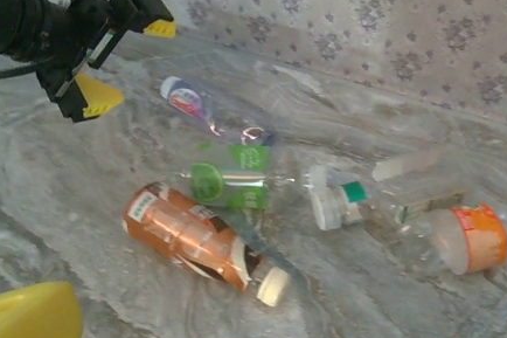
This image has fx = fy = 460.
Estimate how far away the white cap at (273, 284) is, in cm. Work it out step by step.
Actual size ≈ 3.2 cm
Edge pixels: (265, 303), (281, 269)
Size in the image = sqrt((281 - 265)^2 + (303 - 269)^2) = 38 px
Distance from the camera = focal length * actual size / size in the image = 460 * 3.2 / 38 = 38.7 cm
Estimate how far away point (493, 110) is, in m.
0.60
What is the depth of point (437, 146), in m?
0.55
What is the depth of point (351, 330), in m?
0.40
